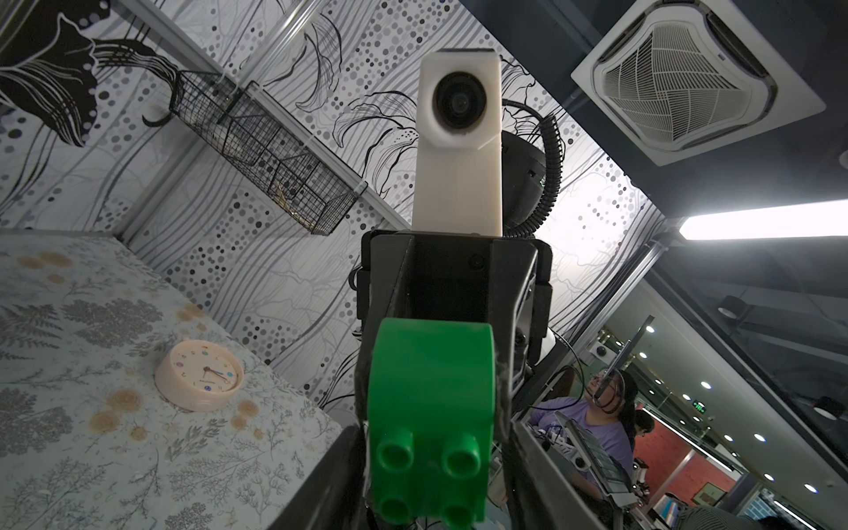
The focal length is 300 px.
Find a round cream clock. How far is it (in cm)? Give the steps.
Position in the image: (198, 376)
Edge pixels: (169, 352), (228, 399)
Apparent span = sqrt((228 - 169)^2 + (399 - 352)^2) = 75 px
Real span: about 12.5 cm
Depth = focal length * real span / apparent span = 300 * 12.5 / 75 = 50.0 cm
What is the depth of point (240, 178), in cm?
76.5
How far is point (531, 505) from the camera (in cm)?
7.0
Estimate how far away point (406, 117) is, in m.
0.819
